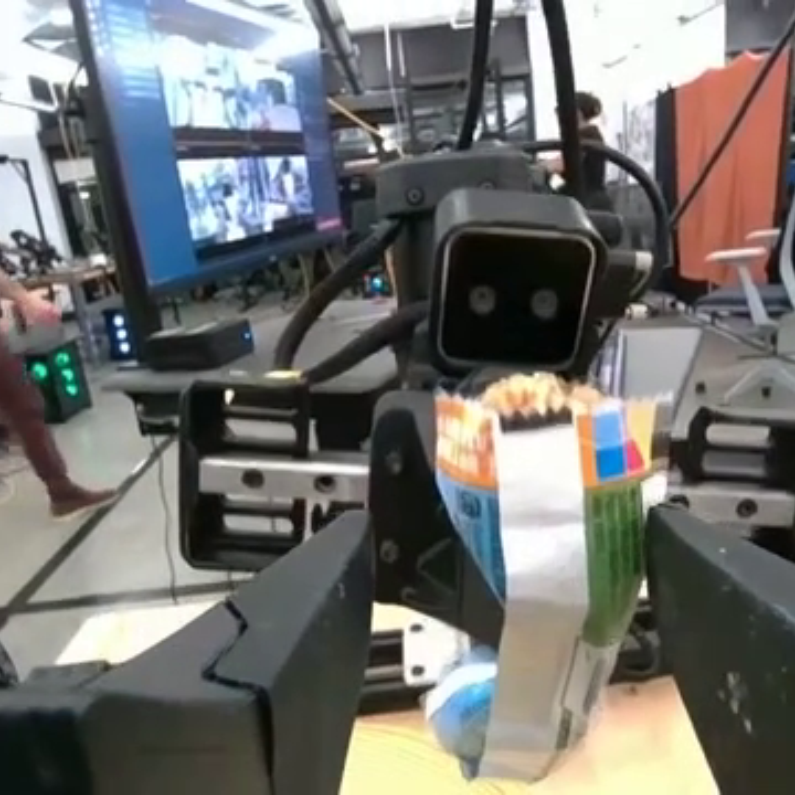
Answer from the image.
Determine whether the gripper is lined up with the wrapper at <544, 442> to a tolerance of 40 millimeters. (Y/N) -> Y
